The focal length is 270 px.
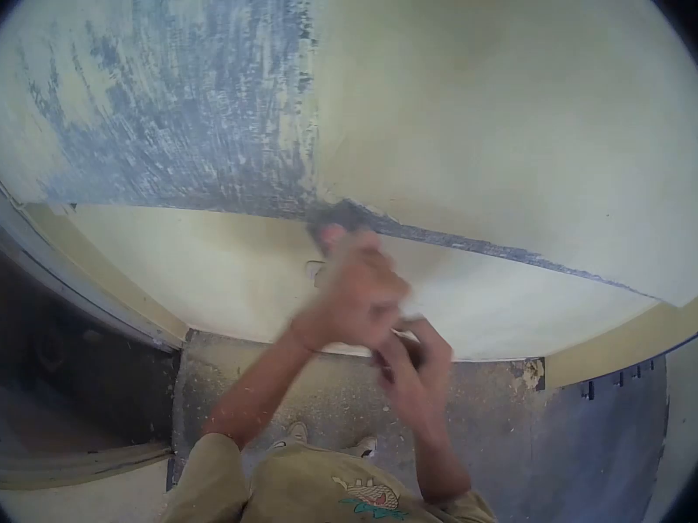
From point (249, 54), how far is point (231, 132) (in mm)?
71

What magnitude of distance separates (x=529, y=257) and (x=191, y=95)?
0.404m

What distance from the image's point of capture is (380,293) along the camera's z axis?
232 mm

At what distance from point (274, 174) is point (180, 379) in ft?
4.998

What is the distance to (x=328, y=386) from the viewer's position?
1351mm

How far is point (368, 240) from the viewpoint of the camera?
0.249 m

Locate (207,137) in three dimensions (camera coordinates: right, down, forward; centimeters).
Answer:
(-11.6, -10.3, 18.2)

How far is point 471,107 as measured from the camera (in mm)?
161

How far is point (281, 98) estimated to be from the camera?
0.513 feet

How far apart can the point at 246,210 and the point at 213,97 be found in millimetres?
137

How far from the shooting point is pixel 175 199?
0.252 m

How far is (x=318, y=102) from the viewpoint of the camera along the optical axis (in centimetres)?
15.9

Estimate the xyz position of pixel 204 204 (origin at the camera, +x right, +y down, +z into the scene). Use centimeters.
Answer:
(-15.7, -6.3, 26.0)

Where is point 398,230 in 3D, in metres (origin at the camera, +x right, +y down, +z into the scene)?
(0.053, -0.033, 0.285)

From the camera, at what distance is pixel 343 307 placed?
0.237 meters

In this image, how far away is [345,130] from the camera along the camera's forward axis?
18.1cm

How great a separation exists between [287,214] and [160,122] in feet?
0.526

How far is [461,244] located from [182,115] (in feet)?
1.008
